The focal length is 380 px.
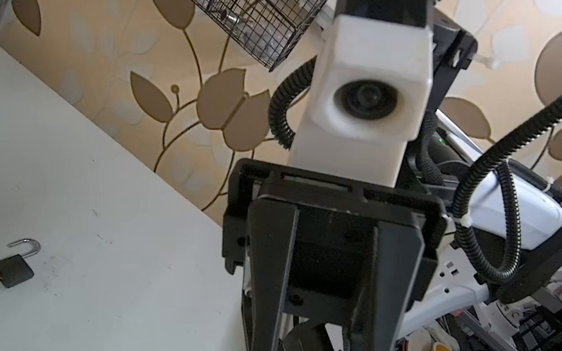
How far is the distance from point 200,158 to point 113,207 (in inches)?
8.76

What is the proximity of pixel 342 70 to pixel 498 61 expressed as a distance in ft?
2.10

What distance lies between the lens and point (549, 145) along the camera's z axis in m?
0.66

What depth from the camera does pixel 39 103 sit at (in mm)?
655

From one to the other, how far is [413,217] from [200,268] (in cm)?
52.8

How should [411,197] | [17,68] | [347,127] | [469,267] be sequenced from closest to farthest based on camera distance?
[347,127] < [411,197] < [469,267] < [17,68]

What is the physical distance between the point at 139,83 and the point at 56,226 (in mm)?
332

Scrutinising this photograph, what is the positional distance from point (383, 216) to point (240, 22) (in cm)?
49.2

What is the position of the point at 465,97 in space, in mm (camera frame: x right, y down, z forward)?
(322, -127, 655)

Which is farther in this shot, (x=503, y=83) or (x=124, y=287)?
(x=503, y=83)

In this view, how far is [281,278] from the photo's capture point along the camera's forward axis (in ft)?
0.46

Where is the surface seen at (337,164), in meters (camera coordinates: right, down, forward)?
(0.025, -0.005, 0.170)

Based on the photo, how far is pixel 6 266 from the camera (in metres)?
0.43

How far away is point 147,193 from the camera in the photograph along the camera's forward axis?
0.68 meters

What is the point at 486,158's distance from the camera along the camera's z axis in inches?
8.00

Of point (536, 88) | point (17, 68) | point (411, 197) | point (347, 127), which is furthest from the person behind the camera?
point (17, 68)

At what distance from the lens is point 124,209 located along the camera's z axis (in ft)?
2.02

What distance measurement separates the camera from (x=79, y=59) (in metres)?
0.75

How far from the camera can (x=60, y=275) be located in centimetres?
47.4

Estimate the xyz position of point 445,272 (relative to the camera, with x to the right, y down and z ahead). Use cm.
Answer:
(19.7, 10.9, 45.3)

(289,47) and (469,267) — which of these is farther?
(289,47)

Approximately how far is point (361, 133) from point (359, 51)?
2.8 centimetres

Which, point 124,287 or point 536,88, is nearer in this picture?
point 124,287
